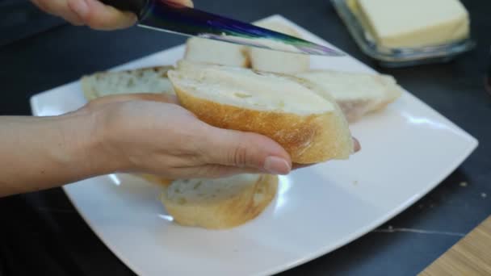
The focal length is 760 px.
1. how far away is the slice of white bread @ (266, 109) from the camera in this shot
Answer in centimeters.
47.1 centimeters
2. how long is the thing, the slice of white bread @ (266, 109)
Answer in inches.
4.9 inches
